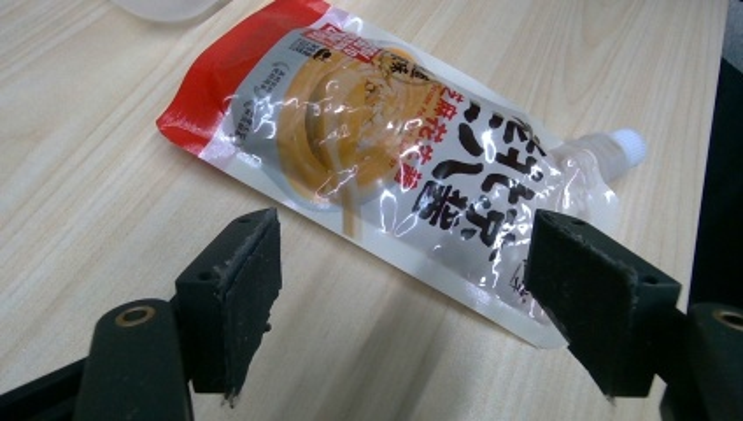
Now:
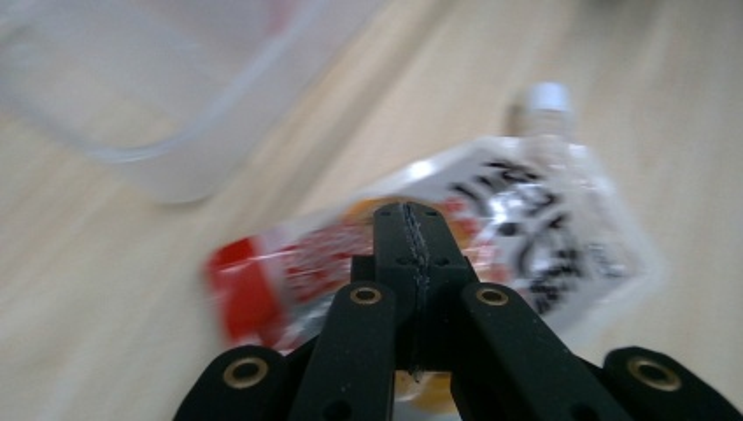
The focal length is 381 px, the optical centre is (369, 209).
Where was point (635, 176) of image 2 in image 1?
[589, 55]
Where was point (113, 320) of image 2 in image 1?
[107, 112]
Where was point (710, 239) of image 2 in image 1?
[652, 108]
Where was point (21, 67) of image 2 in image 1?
out of view
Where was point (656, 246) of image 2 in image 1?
[603, 108]
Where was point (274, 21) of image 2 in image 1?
out of view
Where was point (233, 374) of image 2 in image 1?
on the gripper
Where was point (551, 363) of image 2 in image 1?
on the gripper
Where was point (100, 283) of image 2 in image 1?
[98, 84]
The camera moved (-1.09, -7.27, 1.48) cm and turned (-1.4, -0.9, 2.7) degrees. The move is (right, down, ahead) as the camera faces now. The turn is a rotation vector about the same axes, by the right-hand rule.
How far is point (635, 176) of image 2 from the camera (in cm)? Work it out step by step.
Same point in image 1: (589, 55)
Lens distortion: small
Corrected for the turn = (589, 55) rotated by (1.4, 0.9, -2.7) degrees = (592, 32)
Shift in y = 32 - 176 = -144 px
Pixels from centre = 32 - 209 = -177 px
Depth = (focal length * move down - pixels from centre * move ahead) / shift = (381 * (-7.27) - (-177) * 1.48) / (-144) = (-2769.87 - (-261.96)) / (-144) = -2507.91 / (-144) = 17.4 cm
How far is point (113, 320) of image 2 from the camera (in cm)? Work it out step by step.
Same point in image 1: (107, 112)
Lens distortion: small
Corrected for the turn = (107, 112) rotated by (1.4, 0.9, -2.7) degrees = (110, 115)
Shift in y = 115 - 320 = -205 px
Pixels from centre = 115 - 209 = -94 px
Depth = (focal length * move down - pixels from centre * move ahead) / shift = (381 * (-7.27) - (-94) * 1.48) / (-205) = (-2769.87 - (-139.12)) / (-205) = -2630.75 / (-205) = 12.8 cm
